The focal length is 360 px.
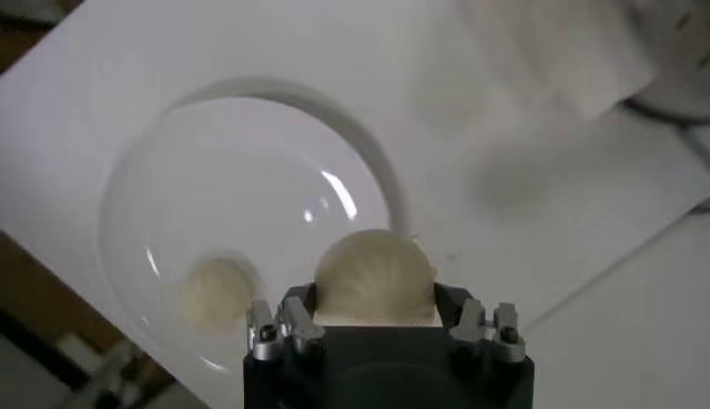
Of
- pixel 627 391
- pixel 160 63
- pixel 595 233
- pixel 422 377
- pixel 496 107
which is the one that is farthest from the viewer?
pixel 627 391

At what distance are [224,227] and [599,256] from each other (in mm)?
484

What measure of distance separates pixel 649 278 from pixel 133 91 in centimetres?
67.5

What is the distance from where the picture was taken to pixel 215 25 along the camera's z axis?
0.371m

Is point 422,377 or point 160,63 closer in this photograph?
point 422,377

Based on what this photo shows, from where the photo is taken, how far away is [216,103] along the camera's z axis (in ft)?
1.233

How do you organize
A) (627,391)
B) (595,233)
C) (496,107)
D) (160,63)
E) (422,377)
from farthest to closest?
(627,391) → (595,233) → (496,107) → (160,63) → (422,377)

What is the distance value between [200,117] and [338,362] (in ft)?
1.069

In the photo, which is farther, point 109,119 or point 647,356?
point 647,356

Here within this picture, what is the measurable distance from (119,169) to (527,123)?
0.463 m

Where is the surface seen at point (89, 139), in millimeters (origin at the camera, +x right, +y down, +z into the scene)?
(-290, -71, 387)

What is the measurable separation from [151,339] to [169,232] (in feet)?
0.461

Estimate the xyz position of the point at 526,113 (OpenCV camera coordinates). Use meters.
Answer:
(0.195, -0.107, 0.421)

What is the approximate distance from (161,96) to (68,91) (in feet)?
0.303

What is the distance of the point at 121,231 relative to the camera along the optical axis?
1.349ft

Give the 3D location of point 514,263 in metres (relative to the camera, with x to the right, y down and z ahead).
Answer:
(0.203, 0.075, 0.473)

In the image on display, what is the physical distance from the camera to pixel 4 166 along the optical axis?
0.386 m

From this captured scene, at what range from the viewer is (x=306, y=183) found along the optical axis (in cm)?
41.8

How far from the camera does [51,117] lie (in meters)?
0.378

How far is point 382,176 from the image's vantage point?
42.8 centimetres

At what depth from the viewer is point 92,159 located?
1.289 feet

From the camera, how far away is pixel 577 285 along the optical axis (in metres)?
0.489

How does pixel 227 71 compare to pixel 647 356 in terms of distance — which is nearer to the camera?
pixel 227 71
